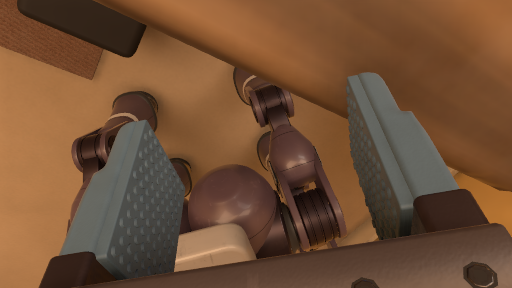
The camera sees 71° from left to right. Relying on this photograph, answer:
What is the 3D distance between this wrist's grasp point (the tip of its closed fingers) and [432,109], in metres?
0.070

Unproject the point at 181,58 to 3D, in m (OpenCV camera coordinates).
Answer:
(-0.196, -0.226, 0.952)

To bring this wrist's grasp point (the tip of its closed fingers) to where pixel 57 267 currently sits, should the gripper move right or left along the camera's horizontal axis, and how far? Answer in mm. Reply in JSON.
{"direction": "left", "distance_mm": 46}

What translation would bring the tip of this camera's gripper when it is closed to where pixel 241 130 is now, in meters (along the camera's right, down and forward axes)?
(-0.046, -0.041, 1.009)

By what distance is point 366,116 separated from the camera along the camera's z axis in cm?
9.9

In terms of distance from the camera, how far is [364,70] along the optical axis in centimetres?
12.4

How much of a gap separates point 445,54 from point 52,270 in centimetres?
13.4

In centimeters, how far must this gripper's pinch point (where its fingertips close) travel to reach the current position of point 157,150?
3.5

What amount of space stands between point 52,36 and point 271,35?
3.027ft

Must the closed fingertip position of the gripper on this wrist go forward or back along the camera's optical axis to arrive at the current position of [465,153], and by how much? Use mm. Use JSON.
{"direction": "forward", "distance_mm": 29}

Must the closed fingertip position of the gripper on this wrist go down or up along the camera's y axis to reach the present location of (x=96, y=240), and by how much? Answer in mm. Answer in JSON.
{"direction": "down", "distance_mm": 25}

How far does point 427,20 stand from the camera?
115 mm

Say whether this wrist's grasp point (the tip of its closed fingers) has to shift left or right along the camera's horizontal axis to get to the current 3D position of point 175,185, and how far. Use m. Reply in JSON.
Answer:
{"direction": "left", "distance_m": 0.030}

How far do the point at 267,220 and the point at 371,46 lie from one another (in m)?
0.485

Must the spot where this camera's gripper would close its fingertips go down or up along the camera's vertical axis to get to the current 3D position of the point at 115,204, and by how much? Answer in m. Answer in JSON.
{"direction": "down", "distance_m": 0.018}

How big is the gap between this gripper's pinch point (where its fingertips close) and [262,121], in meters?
0.582

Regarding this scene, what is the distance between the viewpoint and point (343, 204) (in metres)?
1.468

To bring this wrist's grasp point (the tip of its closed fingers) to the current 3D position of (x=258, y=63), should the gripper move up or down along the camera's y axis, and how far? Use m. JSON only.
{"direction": "up", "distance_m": 0.025}

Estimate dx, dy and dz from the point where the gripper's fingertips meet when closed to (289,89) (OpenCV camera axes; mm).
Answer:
(12, -18, 0)

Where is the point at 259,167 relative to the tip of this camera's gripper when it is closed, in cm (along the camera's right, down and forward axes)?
(1.2, 8.4, 112.9)
